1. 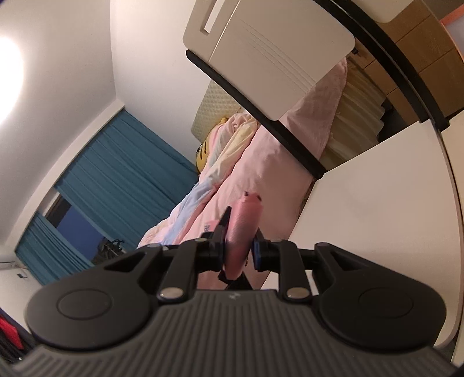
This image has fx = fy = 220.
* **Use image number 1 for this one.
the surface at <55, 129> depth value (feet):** 7
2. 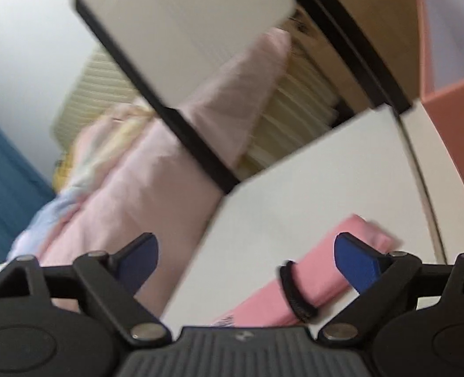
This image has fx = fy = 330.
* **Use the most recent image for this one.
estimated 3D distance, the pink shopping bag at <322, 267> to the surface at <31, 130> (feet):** 10
